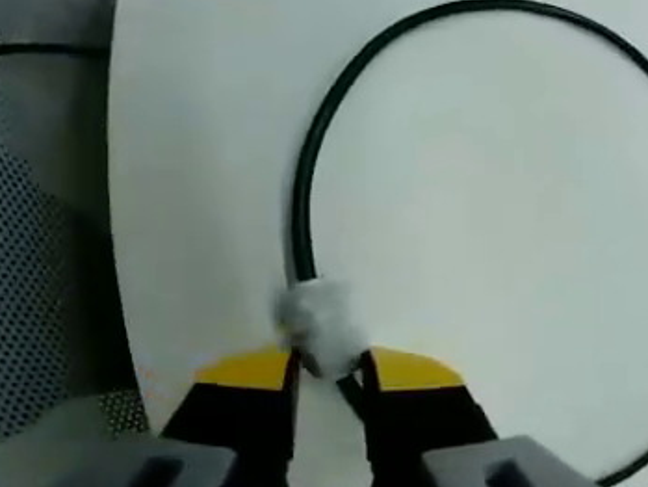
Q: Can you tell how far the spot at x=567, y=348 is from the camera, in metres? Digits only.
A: 0.135
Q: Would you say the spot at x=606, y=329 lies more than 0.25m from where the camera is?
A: No.
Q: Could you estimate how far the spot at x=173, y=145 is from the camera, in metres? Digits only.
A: 0.146
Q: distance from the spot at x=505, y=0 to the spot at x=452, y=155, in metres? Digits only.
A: 0.099
